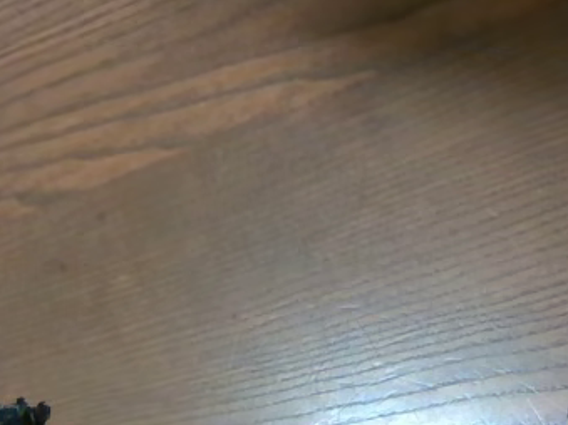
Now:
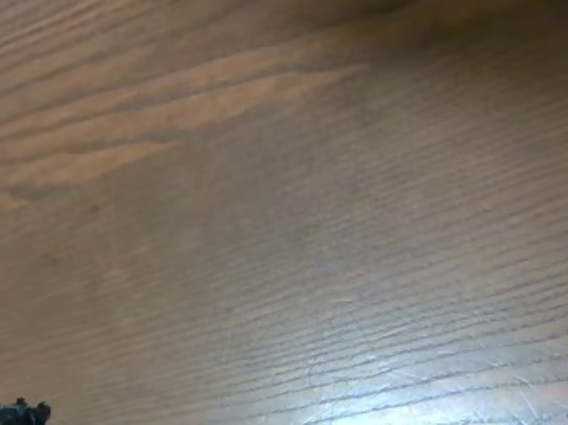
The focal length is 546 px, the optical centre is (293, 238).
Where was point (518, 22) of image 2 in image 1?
[524, 30]
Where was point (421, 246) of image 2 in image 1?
[427, 253]
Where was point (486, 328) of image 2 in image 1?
[493, 335]
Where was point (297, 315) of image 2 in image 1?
[303, 321]
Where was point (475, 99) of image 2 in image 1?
[481, 107]
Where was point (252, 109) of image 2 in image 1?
[259, 116]
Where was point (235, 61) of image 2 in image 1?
[242, 68]
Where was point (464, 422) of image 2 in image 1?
out of view
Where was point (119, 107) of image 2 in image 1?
[127, 114]
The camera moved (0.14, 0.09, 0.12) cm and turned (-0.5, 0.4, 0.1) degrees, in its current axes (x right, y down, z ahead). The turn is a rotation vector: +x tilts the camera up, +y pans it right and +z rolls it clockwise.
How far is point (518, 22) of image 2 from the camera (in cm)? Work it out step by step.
Match in image 1: (524, 30)
Lens distortion: small
With the camera's turn undone = (524, 30) rotated by (0.5, -0.4, -0.1) degrees = (520, 25)
Shift in y = 25 − 22 = 3 px, too small to triangulate
Estimated depth ≈ 24.3 cm
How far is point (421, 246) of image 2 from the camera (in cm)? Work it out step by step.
Match in image 1: (427, 253)
Lens distortion: small
With the camera's turn undone = (427, 253) rotated by (0.5, -0.4, -0.1) degrees = (423, 248)
Shift in x = 423 − 421 = 2 px, too small to triangulate
Estimated depth ≈ 25.7 cm
